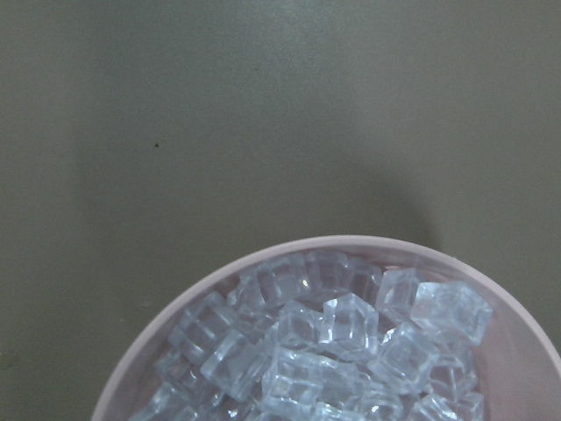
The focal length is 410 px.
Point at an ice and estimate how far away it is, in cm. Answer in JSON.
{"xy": [450, 306], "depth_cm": 17.7}
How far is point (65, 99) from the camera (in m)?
0.236
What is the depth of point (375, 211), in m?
0.255
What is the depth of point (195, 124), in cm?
24.3
